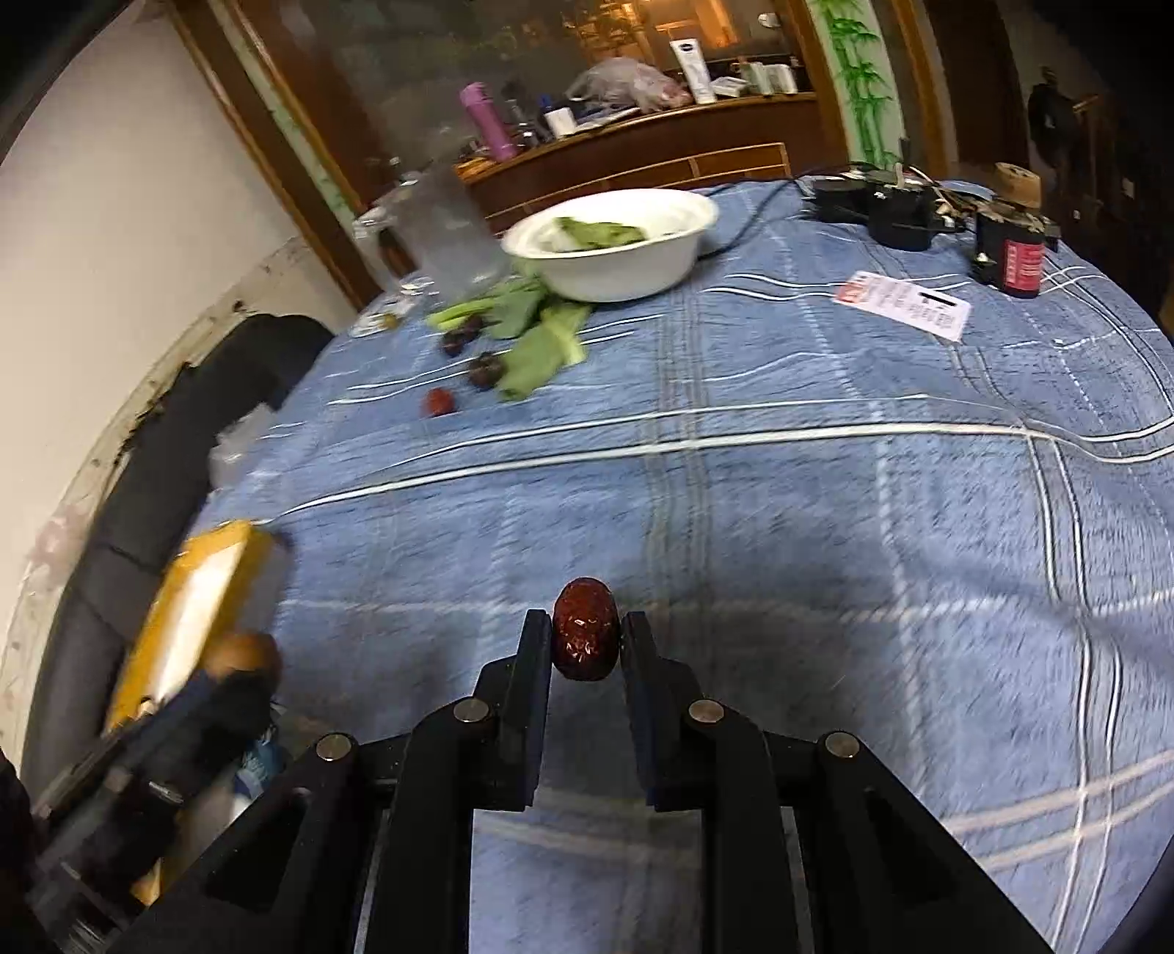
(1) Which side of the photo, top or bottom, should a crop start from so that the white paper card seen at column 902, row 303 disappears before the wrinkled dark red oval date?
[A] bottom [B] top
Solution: [B]
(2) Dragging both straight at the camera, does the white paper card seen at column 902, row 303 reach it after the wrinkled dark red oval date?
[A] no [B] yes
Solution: [B]
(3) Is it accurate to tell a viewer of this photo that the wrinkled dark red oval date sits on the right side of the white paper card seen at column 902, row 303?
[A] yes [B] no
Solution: [B]
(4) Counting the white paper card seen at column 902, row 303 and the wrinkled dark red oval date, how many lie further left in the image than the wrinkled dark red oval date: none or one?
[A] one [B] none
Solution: [B]
